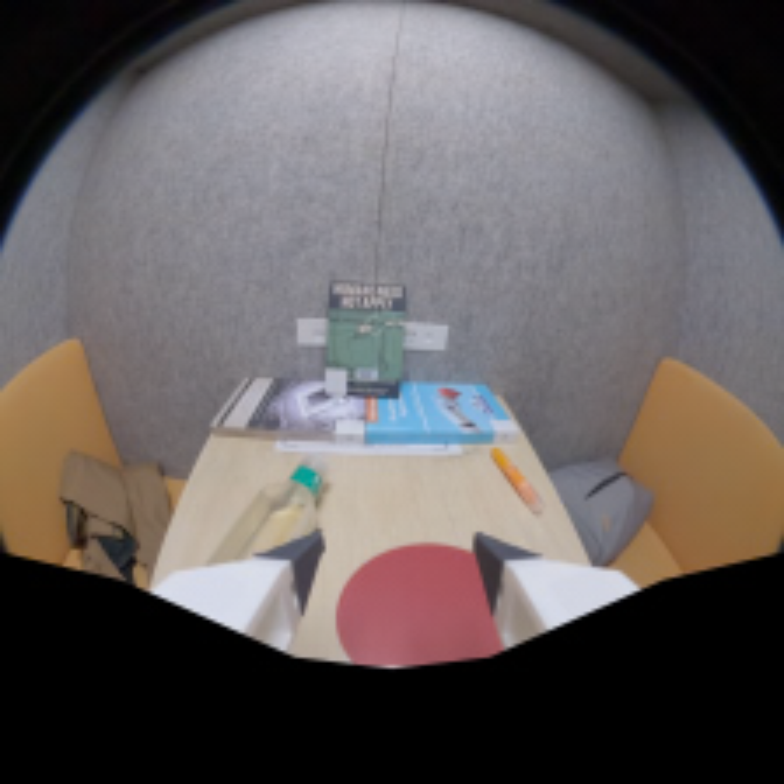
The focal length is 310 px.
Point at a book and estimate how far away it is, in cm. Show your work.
Position in the image: (365, 323)
Edge pixels: (362, 393), (369, 285)
Size in pixels = √((369 − 362)² + (393 − 285)²) = 108 px
True size ≈ 19.8 cm
Distance = focal length × true size ÷ size in pixels = 310 × 19.8 ÷ 108 = 56.8 cm
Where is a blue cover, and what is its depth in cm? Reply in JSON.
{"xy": [421, 411], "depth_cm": 52.5}
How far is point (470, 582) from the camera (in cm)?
25.7
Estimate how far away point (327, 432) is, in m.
0.456
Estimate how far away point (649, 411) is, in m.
0.699
